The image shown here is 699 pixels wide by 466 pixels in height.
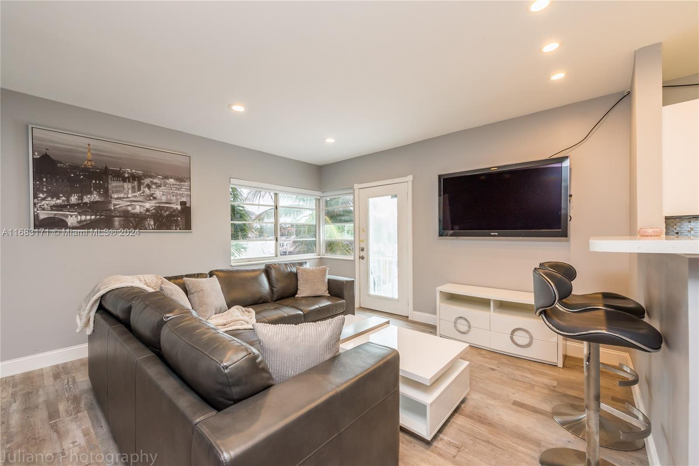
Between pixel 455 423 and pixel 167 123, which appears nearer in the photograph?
pixel 455 423

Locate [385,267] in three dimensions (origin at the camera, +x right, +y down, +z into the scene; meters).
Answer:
(0.57, 0.55, 4.43)

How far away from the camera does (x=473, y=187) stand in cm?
344

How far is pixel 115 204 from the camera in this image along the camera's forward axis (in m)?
3.05

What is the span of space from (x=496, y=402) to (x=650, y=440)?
79cm

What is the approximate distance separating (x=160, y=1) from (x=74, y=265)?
267 cm

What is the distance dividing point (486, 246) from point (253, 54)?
10.2 ft

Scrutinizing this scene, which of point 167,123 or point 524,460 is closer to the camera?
point 524,460

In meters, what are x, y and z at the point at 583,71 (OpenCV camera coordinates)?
(1.91, -1.32, 2.30)

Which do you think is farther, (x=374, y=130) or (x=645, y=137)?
(x=374, y=130)

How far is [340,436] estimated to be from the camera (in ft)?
3.32

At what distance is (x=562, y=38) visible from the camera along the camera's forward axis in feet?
6.23

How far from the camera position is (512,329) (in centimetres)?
285

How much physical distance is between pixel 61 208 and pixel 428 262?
412cm

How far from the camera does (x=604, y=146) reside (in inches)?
107

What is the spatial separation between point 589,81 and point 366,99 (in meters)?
1.93

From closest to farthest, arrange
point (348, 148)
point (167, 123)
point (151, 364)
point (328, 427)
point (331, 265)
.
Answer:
1. point (328, 427)
2. point (151, 364)
3. point (167, 123)
4. point (348, 148)
5. point (331, 265)

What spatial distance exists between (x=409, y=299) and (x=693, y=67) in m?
3.51

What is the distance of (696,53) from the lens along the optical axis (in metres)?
2.08

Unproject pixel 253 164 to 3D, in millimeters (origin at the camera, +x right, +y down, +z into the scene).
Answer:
(-1474, -1053, 4305)

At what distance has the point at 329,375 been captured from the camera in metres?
1.09

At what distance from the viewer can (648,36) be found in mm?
1892

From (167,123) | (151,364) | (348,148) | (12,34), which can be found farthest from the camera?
(348,148)
